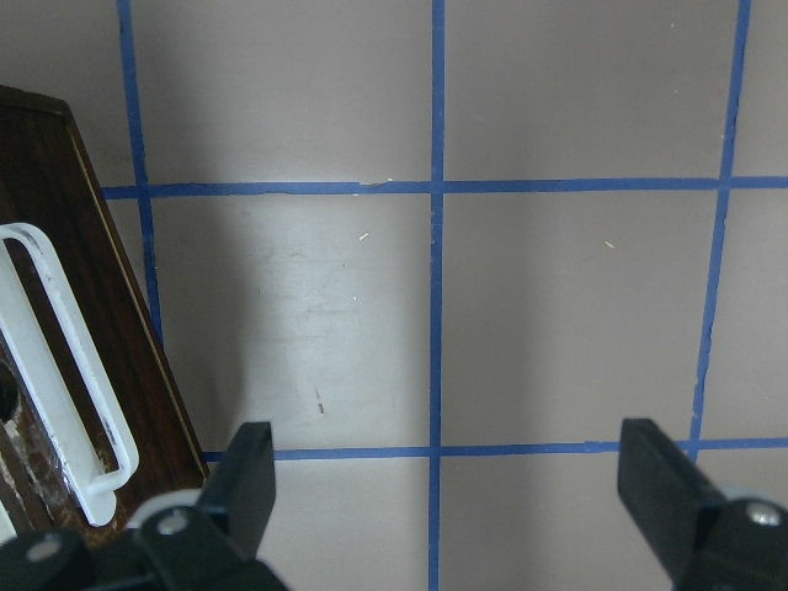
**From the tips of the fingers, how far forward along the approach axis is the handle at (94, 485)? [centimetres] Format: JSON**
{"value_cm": 15.9}

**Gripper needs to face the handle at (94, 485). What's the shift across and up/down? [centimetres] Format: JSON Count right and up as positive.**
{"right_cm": -20.0, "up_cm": -11.2}

